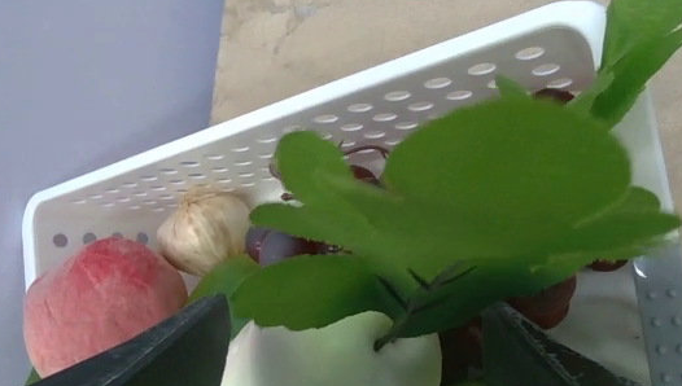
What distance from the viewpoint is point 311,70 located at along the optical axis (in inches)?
11.76

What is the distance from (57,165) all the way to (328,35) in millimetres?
158

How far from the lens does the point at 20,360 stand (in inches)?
11.91

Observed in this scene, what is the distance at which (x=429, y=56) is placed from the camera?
0.561ft

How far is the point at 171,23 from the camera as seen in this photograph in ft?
1.132

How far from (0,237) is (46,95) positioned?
0.075 metres

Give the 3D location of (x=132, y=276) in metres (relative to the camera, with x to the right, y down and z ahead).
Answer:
(-0.093, 0.038, 0.257)

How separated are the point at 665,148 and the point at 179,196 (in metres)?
0.221

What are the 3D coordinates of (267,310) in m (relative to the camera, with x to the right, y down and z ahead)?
(-0.015, 0.024, 0.115)

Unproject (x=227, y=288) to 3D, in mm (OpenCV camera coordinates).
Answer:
(-50, 43, 253)

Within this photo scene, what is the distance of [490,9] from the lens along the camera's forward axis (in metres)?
0.241

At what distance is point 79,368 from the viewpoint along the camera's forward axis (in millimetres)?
94

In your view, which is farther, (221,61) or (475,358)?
(221,61)

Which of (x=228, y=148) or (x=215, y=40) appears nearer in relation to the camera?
(x=228, y=148)

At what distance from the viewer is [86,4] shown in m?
0.306

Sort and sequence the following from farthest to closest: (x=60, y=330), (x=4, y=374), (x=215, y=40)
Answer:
(x=215, y=40) → (x=4, y=374) → (x=60, y=330)

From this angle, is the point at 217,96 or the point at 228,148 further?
the point at 217,96

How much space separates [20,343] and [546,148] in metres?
0.313

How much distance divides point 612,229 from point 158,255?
0.234m

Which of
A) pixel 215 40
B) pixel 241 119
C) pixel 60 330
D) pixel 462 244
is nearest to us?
pixel 462 244

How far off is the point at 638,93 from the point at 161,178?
206 mm

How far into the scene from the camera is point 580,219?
79 mm

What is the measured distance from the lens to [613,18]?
0.392 ft
